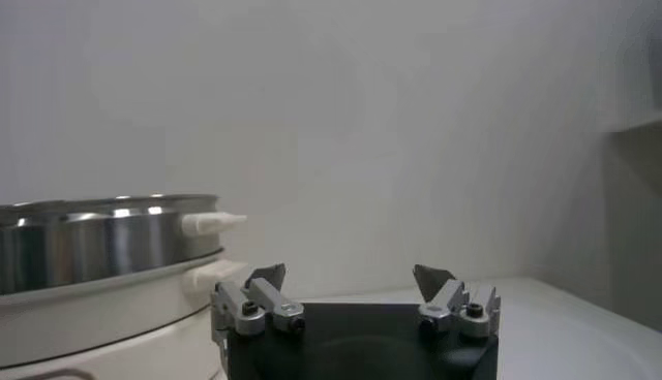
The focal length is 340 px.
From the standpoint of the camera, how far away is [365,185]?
2.399 feet

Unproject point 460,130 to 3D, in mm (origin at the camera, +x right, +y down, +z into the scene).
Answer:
(271, -131, 726)

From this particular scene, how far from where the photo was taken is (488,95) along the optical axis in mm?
726

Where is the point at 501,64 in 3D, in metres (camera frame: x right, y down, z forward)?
(0.359, -0.274, 0.725)

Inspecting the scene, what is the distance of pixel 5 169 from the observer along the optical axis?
77.6 cm

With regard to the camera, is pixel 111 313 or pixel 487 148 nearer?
pixel 111 313

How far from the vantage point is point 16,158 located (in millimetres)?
775

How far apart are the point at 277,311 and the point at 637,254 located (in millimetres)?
871

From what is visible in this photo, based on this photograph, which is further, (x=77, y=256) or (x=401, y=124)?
(x=401, y=124)

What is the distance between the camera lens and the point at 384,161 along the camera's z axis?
2.398 feet

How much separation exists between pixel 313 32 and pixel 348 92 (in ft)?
0.50

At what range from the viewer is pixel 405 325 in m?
0.15

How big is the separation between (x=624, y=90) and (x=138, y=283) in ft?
3.10

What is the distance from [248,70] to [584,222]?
2.612ft

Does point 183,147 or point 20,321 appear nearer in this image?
point 20,321

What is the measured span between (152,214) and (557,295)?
61.1 cm

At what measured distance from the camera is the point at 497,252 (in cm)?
71.7

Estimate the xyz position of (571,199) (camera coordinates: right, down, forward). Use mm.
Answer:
(505, 18, 717)

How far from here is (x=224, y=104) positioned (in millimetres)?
749

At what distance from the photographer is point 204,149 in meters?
0.75

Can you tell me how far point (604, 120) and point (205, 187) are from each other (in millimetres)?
875
